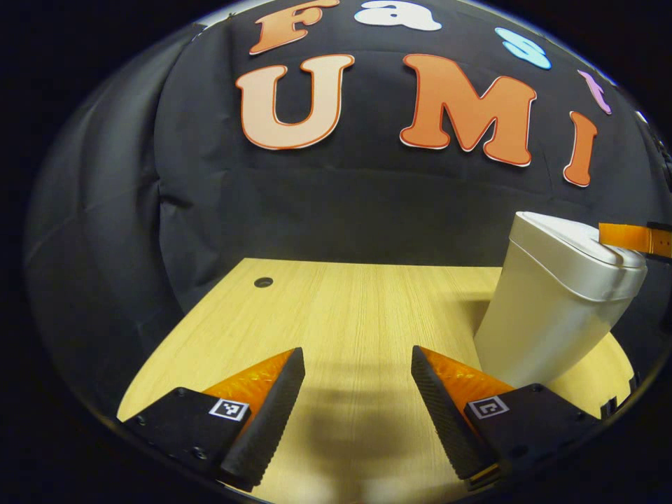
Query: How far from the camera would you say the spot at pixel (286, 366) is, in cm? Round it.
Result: approximately 12 centimeters
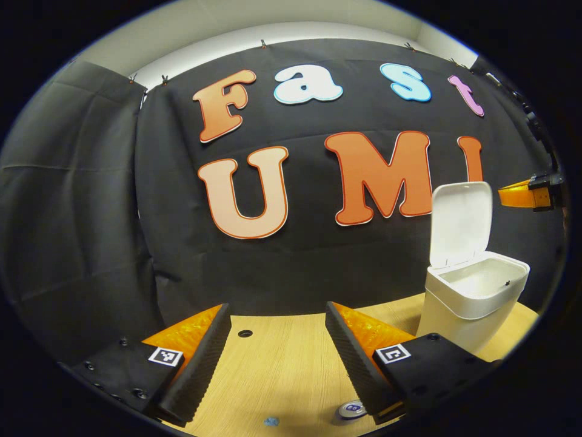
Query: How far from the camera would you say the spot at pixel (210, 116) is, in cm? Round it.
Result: approximately 58 centimeters
